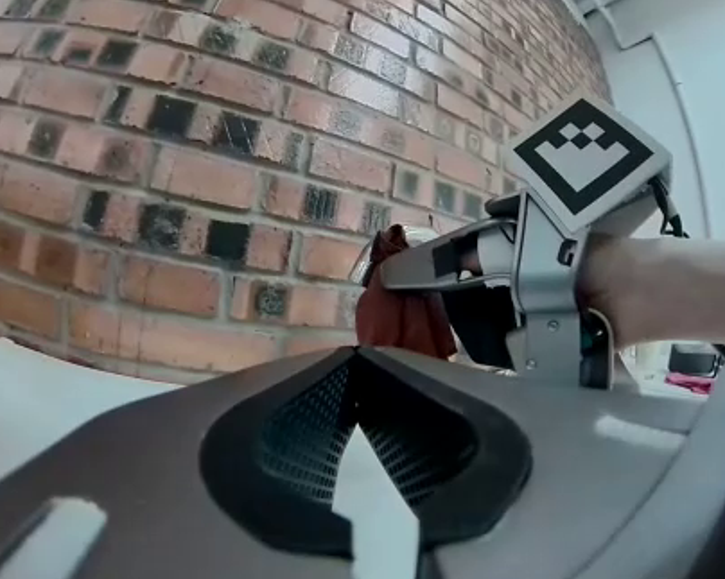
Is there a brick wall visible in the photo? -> Yes, there is.
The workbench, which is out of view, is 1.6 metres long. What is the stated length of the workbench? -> 1.6 metres
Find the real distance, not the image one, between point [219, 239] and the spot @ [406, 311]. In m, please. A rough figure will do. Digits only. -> 0.21
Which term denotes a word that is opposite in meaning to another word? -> An antonym
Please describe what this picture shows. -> A wide-angle view from a gripper shows a second metal gripper device with a square patterned marker, beside a bare forearm and holding a reddish-brown item in front of a brick wall.
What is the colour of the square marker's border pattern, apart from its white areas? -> The marker's pattern is black.
